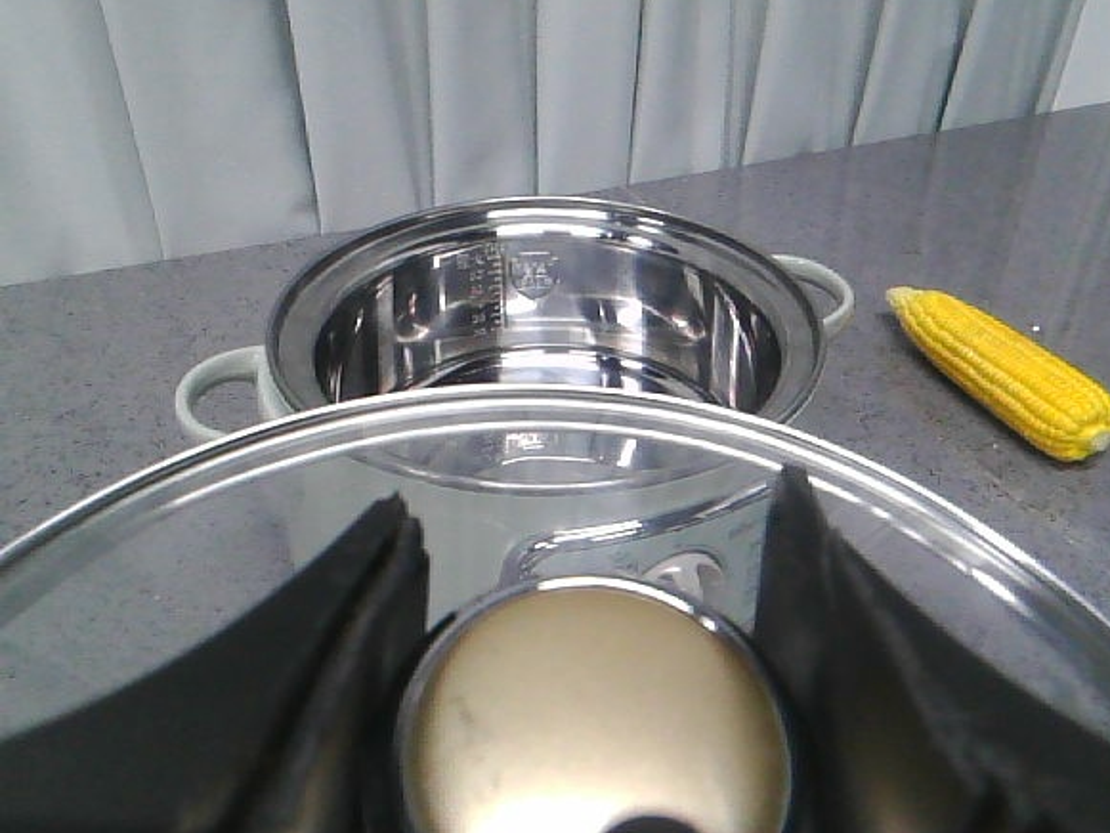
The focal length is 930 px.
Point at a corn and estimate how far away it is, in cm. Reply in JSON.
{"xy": [1059, 407], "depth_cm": 52.8}
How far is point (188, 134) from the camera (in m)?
0.669
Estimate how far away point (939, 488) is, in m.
0.525
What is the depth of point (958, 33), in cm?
96.8
